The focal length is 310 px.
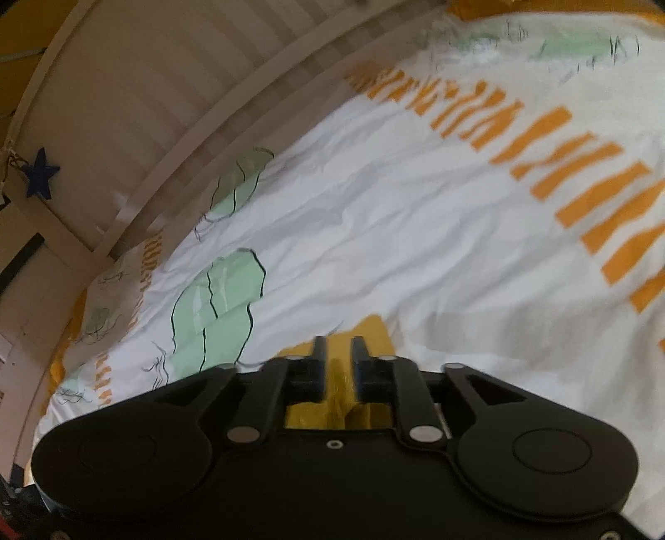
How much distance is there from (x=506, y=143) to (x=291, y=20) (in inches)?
35.01

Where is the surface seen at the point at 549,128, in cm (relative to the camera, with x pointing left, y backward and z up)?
(-18.0, -19.6, 12.2)

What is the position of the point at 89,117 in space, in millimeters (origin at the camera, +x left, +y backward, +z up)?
(934, -785, 594)

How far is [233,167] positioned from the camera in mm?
803

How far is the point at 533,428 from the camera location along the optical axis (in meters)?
0.051

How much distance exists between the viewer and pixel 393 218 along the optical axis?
10.34 inches

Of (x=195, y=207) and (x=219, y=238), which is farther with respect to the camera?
(x=195, y=207)

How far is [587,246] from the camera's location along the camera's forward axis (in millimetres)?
133

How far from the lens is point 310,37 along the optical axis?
2.428 feet

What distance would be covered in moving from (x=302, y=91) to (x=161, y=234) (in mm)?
661

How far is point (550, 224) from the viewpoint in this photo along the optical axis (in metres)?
0.159

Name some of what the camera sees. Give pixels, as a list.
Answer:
- blue star (40, 176)

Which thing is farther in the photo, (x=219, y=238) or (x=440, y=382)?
(x=219, y=238)

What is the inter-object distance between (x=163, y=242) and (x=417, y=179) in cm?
89.0

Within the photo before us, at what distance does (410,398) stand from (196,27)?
112.8 cm

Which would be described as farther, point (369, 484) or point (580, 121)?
point (580, 121)

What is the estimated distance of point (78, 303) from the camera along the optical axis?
35.13 inches

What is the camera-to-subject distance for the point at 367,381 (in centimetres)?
9.5
